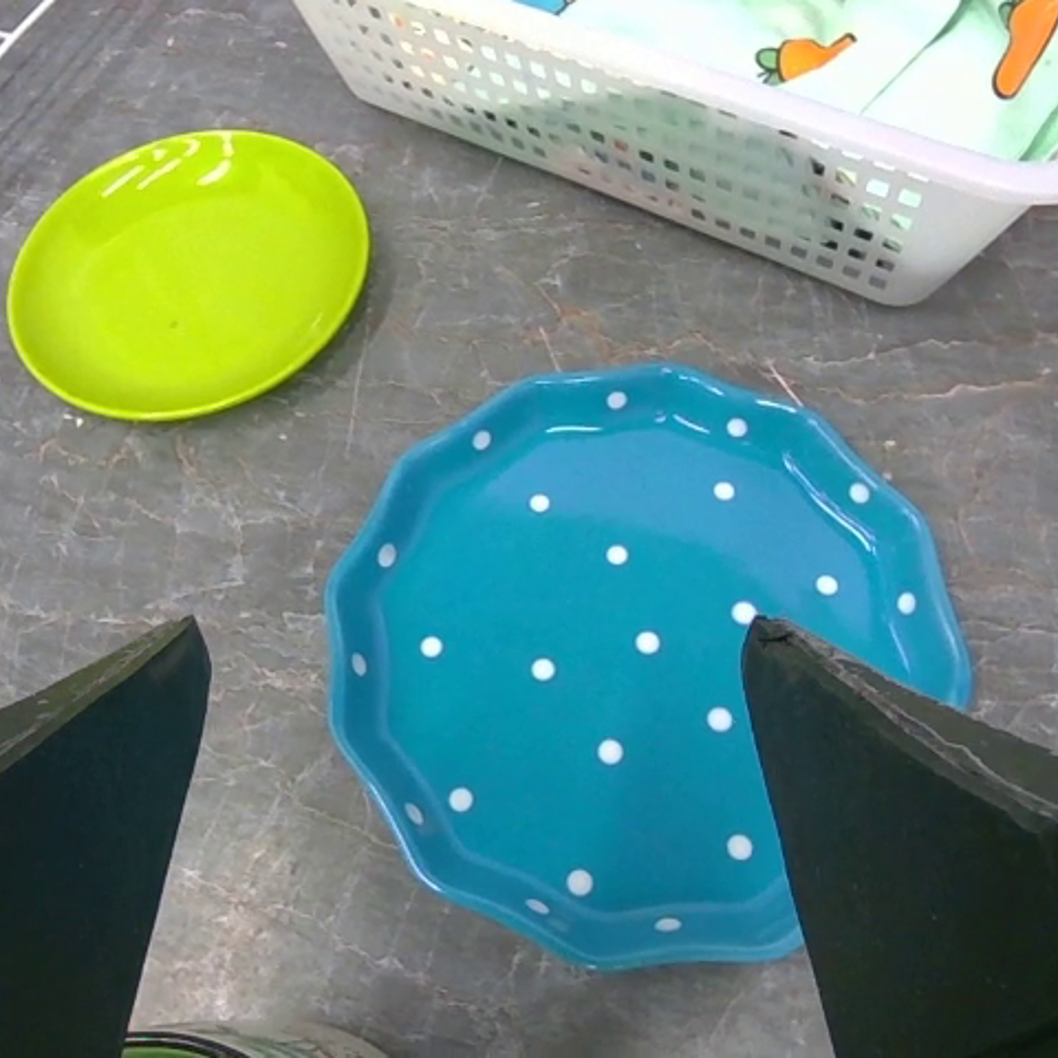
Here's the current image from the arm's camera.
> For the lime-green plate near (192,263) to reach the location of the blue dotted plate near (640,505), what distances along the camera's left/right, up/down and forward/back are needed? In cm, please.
17.8 cm right, then 10.5 cm down, then 7.4 cm back
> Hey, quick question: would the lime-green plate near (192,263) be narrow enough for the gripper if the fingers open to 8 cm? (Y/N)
N
